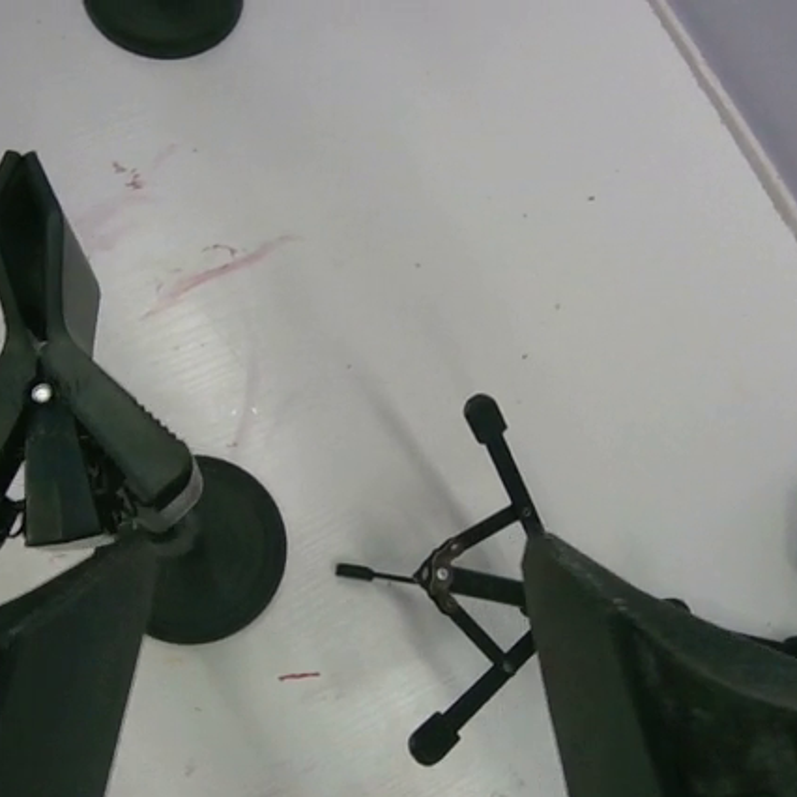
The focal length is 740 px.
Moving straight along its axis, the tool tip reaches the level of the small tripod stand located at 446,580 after 10 cm.
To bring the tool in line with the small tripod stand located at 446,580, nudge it right.
